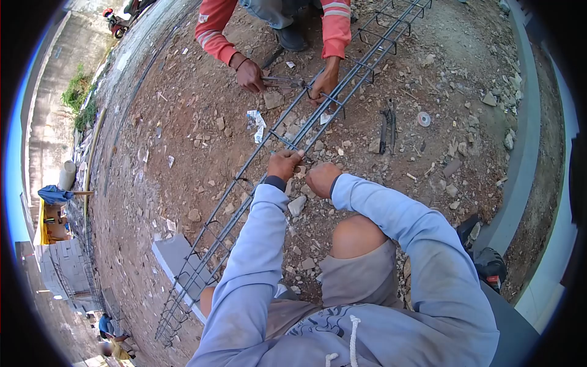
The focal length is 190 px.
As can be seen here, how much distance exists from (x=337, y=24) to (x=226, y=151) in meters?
0.66

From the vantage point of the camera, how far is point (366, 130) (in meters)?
0.63

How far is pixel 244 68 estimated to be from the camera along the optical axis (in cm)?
51.5

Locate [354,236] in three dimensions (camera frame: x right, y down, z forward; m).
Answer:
(0.104, 0.095, 0.311)

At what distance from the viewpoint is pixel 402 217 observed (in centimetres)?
27.1

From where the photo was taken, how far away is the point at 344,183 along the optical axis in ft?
1.25

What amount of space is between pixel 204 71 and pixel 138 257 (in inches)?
55.50

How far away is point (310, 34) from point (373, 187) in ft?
2.55

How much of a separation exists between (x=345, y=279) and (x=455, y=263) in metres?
0.22

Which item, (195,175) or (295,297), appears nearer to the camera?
(295,297)

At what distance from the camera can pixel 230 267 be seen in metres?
0.28

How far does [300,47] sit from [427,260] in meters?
0.83

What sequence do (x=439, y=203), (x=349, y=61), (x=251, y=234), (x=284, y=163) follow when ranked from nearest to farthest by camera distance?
1. (x=251, y=234)
2. (x=284, y=163)
3. (x=439, y=203)
4. (x=349, y=61)

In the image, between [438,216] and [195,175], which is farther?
[195,175]

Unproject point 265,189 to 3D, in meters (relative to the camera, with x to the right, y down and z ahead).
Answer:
(-0.062, 0.013, 0.385)

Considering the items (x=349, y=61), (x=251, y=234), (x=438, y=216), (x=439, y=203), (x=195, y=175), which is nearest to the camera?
(x=438, y=216)

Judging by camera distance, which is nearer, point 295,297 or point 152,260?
point 295,297

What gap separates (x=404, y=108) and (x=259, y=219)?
0.64m

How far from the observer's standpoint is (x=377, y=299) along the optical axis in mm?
306

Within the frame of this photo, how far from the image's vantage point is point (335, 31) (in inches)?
15.67

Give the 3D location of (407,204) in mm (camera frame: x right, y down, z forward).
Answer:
(187, 35, 276)

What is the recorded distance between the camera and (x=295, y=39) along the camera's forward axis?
0.64 meters

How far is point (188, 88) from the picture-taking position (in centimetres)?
87.2
